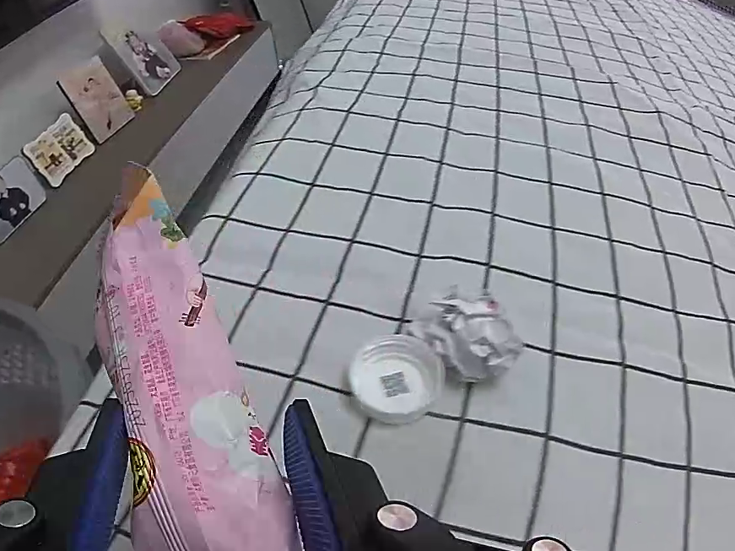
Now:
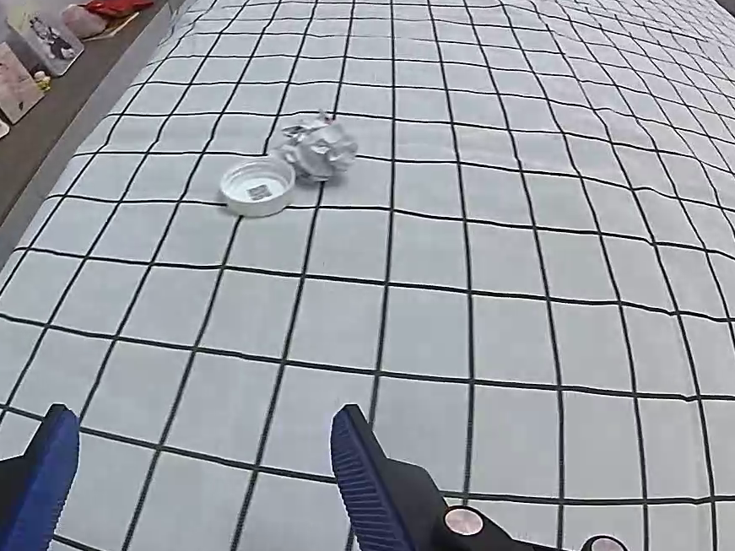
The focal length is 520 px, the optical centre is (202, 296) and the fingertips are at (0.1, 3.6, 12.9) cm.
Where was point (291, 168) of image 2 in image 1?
[439, 361]
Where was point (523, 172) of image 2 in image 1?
[686, 382]
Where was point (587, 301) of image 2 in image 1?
out of view
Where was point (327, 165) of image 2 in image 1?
[483, 367]
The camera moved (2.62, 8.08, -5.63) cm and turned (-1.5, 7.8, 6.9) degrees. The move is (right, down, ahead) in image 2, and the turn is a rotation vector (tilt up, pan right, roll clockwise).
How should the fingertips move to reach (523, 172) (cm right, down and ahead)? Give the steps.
Match in image 1: (686, 382)
Lens distortion: too large to triangulate
Depth by eye: about 24.9 cm
Right of the camera: about 18.3 cm
Down from the camera: about -7.1 cm
Offset = (right, down, depth) - fingertips = (18.3, -7.1, 24.9) - (0.1, 3.6, 12.9) = (18.2, -10.7, 12.0) cm
Would the fingertips close on that exact spot? no
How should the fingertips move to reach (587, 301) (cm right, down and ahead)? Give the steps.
Match in image 1: out of view, so can't triangulate
Depth by eye: about 18.9 cm
Right of the camera: about 17.6 cm
Down from the camera: about 0.2 cm
Offset = (right, down, depth) - fingertips = (17.6, 0.2, 18.9) - (0.1, 3.6, 12.9) = (17.5, -3.4, 6.0) cm
Would the fingertips close on that exact spot? no
